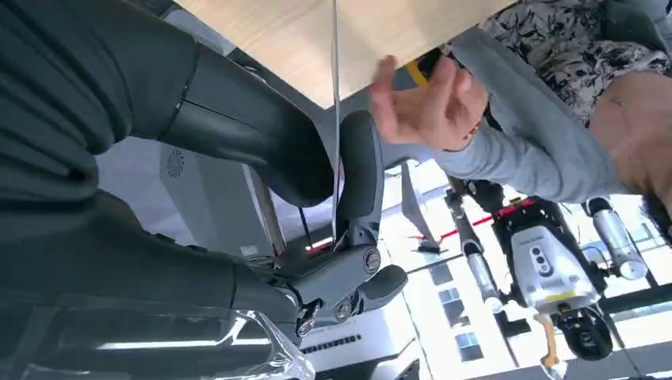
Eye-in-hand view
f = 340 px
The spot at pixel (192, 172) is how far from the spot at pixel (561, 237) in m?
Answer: About 1.55 m, straight-line.
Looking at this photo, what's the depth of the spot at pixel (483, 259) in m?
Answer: I'd estimate 1.75 m.
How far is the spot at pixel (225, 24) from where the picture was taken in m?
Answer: Around 0.37 m.
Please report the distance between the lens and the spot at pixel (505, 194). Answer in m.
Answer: 1.75 m or so.
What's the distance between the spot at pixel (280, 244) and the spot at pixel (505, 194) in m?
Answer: Close to 1.17 m.
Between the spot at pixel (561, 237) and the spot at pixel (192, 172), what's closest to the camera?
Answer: The spot at pixel (192, 172) is closest.
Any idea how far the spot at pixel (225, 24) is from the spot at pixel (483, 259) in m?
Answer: About 1.71 m apart.
